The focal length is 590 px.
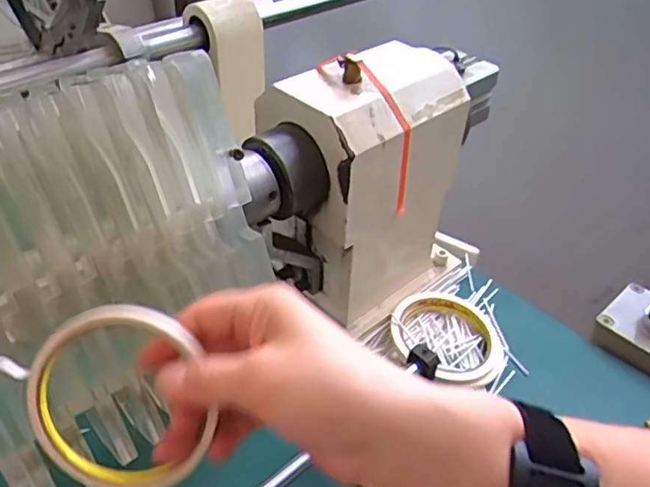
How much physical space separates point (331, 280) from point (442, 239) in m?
0.298

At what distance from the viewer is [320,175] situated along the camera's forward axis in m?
0.407

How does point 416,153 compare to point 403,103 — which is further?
point 416,153

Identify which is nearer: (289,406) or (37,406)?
(289,406)

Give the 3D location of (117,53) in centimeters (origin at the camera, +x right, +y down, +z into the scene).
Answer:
(-15.8, -14.4, 44.6)

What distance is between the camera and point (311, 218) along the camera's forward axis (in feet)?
1.463

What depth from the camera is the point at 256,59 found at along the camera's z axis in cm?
51.7

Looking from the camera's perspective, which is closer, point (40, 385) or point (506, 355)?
point (40, 385)

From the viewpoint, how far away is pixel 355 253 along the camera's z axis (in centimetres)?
59.5

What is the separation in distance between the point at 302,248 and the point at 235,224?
14.7cm

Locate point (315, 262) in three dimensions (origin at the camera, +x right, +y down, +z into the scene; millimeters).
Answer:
(-8, 16, 478)

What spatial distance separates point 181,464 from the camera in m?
0.270

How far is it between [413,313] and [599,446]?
28.7 centimetres

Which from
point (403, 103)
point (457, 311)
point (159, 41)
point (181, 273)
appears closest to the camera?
point (181, 273)

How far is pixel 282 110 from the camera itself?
16.24 inches

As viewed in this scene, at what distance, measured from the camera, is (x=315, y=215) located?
0.440 m

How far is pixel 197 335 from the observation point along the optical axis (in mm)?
267

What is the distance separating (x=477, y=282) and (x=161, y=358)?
38.0 cm

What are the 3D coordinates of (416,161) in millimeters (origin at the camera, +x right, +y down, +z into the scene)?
(80, -71, 510)

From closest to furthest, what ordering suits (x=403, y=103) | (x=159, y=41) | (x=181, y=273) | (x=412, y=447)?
(x=412, y=447) → (x=181, y=273) → (x=403, y=103) → (x=159, y=41)

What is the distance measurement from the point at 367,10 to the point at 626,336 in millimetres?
808

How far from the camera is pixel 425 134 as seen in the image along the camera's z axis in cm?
49.2

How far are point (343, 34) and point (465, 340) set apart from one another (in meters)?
0.811
